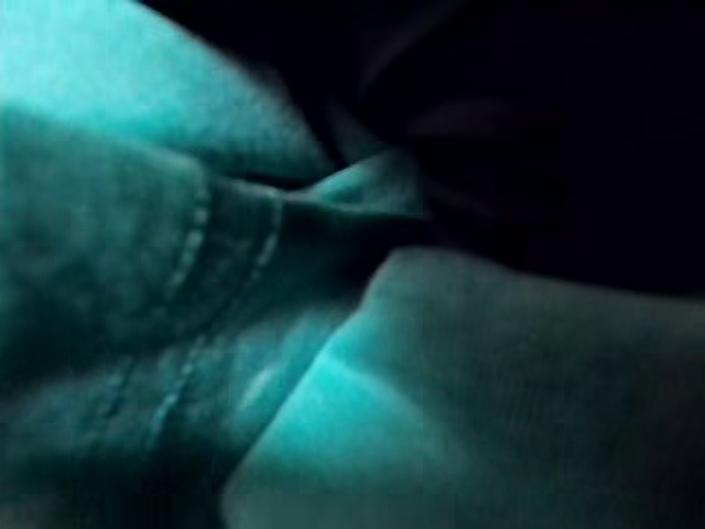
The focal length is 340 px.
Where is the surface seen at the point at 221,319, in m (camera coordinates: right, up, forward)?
(-0.032, -0.008, 0.080)

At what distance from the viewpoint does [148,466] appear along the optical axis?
81 millimetres

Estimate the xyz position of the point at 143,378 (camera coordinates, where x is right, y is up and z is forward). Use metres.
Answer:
(-0.050, -0.021, 0.079)

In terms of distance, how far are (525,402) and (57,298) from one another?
0.111m

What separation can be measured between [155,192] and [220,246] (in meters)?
0.017

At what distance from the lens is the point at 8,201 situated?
6.5 cm

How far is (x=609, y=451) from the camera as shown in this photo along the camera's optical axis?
0.069 meters

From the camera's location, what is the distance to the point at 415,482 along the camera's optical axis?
0.073 metres

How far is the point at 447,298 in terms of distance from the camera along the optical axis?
0.264ft

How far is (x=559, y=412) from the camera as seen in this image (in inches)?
2.93

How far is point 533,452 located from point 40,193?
11.3 centimetres

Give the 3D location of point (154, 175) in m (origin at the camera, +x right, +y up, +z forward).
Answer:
(-0.043, 0.023, 0.071)

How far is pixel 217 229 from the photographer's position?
7.4 centimetres

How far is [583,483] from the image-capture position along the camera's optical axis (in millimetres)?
69

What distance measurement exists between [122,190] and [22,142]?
0.057 ft

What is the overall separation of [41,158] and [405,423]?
9.0 cm

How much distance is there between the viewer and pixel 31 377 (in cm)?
7.3
